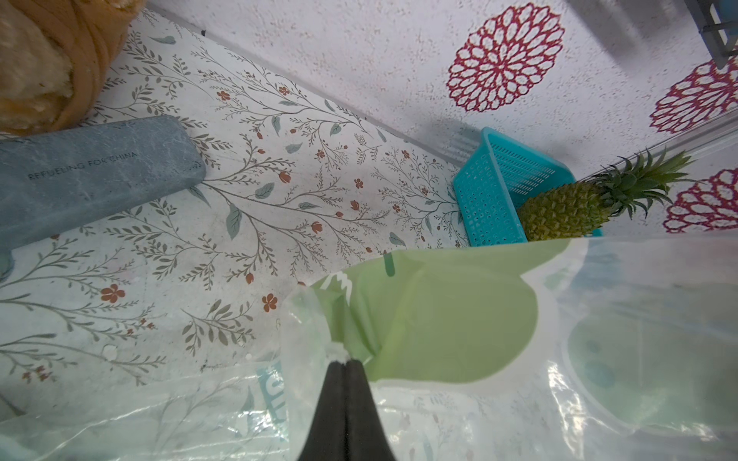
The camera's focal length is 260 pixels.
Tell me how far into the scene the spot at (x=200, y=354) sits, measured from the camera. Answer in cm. Looks like 22.8 centimeters.
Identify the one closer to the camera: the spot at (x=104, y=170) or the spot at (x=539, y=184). The spot at (x=104, y=170) is nearer the lens.
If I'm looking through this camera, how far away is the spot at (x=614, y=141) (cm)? It's 53.9 centimeters away.
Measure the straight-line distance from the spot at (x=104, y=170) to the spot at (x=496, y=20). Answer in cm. Somewhere around 50.0 centimeters.
